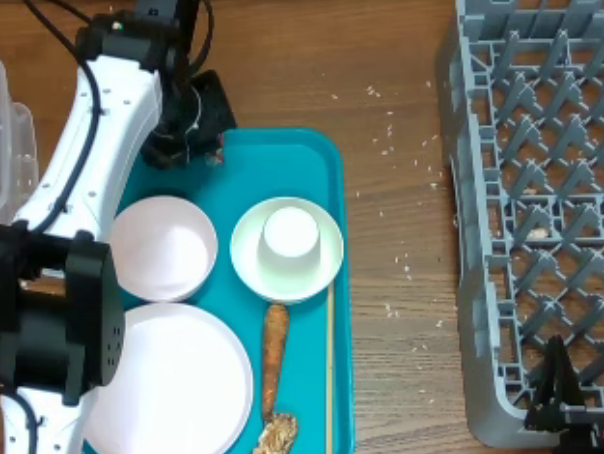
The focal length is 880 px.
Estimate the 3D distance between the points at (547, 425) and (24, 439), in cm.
40.4
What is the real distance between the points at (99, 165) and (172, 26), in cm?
15.5
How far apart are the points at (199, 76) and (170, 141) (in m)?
0.07
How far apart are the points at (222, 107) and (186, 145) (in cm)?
5.3
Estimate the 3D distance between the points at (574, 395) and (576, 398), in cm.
0.4
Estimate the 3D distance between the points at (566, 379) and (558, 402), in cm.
2.7
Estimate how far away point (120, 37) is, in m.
0.71
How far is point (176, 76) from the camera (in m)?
0.73
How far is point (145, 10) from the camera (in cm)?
77.9
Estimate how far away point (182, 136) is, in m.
0.87
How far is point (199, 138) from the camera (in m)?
0.89
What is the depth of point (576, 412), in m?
0.68
